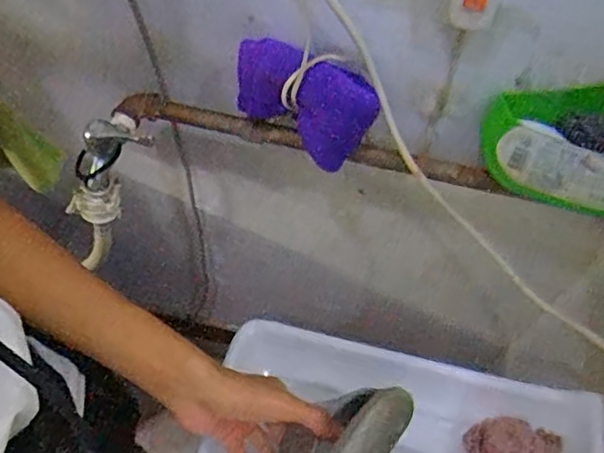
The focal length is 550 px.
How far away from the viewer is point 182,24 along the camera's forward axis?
1.760 feet

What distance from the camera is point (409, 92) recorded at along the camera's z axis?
1.724ft

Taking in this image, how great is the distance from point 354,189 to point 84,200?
322 mm

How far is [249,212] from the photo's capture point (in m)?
0.83

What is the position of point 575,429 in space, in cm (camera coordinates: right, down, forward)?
(28.6, 21.1, 56.5)

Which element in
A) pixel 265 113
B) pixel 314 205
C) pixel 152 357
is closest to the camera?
pixel 152 357

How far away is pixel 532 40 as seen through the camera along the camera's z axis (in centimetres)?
43.1

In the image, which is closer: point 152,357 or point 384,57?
point 152,357

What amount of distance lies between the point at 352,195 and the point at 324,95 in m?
0.24

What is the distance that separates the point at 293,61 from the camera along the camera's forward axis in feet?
1.55

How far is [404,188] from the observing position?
0.66m

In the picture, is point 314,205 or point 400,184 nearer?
point 400,184

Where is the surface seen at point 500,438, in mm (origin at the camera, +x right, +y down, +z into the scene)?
(196, 208, 535)

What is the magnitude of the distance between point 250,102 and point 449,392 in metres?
0.37

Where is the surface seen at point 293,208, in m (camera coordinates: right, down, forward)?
(-0.012, -0.027, 0.784)

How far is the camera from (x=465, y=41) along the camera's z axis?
0.46 metres

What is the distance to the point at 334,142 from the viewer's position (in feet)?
1.72

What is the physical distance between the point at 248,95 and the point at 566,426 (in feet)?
1.55

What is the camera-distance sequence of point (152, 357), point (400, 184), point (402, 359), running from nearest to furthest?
point (152, 357), point (402, 359), point (400, 184)

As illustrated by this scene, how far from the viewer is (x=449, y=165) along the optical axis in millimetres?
547

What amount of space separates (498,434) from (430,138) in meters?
0.31

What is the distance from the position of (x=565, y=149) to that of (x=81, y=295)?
1.344ft

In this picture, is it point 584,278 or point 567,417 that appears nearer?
point 567,417
